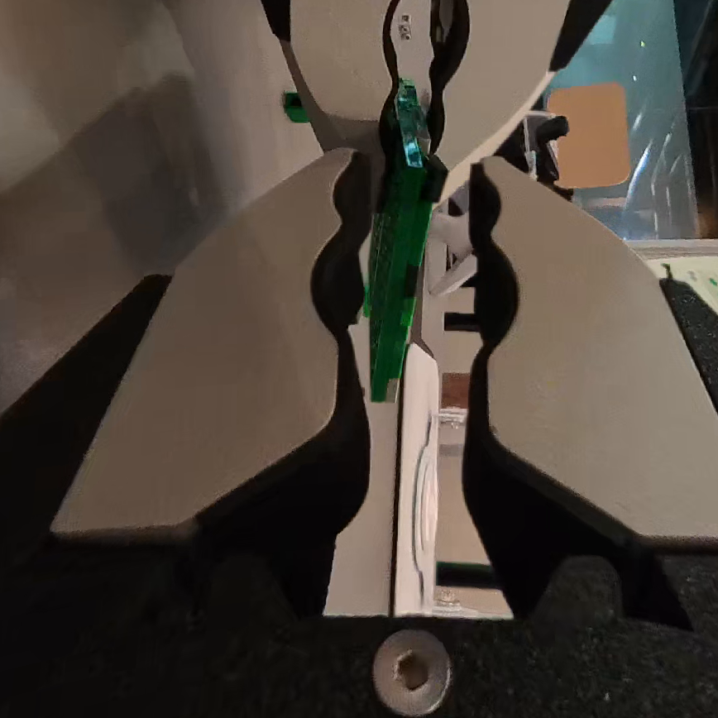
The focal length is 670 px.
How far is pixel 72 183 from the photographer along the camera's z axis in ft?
0.424

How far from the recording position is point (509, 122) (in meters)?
0.151

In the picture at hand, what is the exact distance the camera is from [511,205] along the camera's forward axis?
104 millimetres

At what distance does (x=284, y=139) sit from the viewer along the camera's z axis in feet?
0.758

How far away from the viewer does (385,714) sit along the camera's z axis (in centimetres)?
5.5

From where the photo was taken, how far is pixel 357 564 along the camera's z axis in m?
0.365
